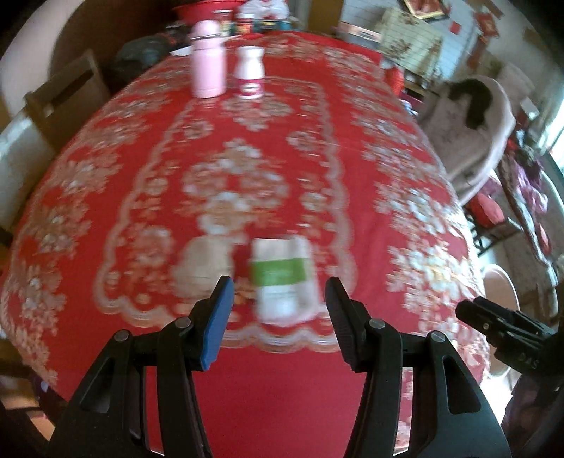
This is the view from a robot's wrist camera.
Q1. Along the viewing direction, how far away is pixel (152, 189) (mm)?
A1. Approximately 238 millimetres.

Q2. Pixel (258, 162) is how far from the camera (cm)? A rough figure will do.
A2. Approximately 27 centimetres.

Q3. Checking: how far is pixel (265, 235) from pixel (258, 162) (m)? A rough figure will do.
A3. Approximately 0.11 metres.

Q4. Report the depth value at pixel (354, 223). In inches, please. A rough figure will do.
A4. Approximately 10 inches.

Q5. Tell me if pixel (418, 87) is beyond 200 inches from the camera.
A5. Nope.

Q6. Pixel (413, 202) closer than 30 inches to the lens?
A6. Yep.

